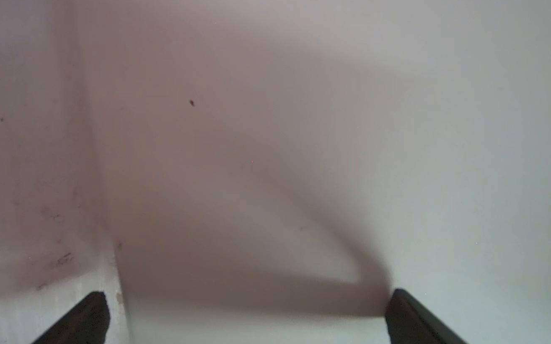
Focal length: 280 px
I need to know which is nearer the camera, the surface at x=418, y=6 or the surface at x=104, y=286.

surface at x=418, y=6

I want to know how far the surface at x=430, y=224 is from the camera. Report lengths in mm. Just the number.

97

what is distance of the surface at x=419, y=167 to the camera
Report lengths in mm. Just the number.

91

